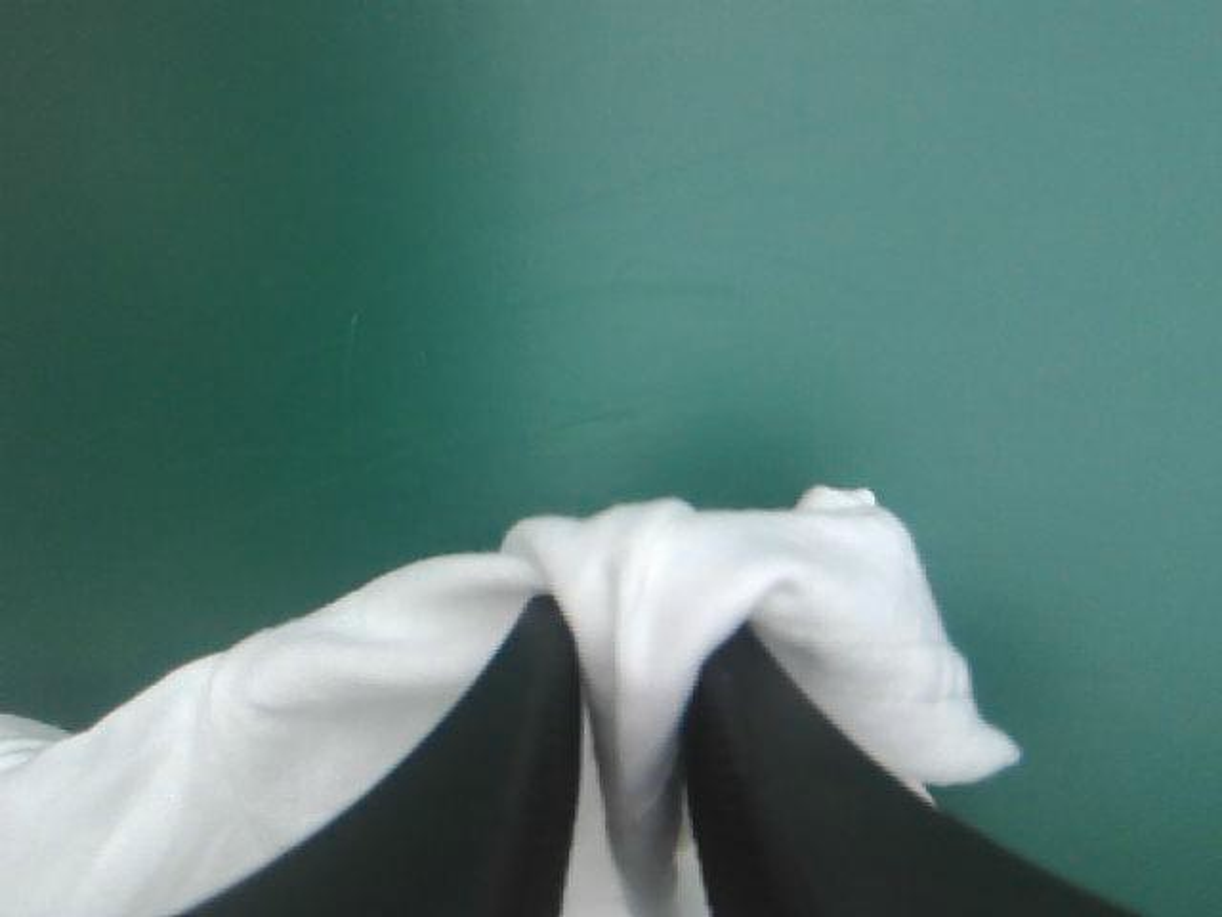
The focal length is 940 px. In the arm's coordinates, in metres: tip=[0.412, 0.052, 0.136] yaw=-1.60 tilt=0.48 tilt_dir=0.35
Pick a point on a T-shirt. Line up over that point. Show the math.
T-shirt: at (669, 575)
Going straight down, the gripper lands at: (619, 662)
Offset right in the image ≈ 0.009 m
Offset up in the image ≈ 0.012 m
Image right, in the arm's axes = (cos(yaw), sin(yaw)) = (cos(-1.60), sin(-1.60)) = (-0.029, -1.000)
Image up, in the arm's axes = (-sin(yaw), cos(yaw)) = (1.000, -0.029)
Move = offset right × image right + offset up × image up = 0.009 × (-0.029, -1.000) + 0.012 × (1.000, -0.029) = (0.012, -0.009) m
Target = tip + move = (0.412, 0.052) + (0.012, -0.009) = (0.424, 0.043) m
Length of the move = √(0.012² + (-0.009)²) = 0.015 m
Lined up before the move (within 0.02 m)? 0.015 < 0.02, so yes
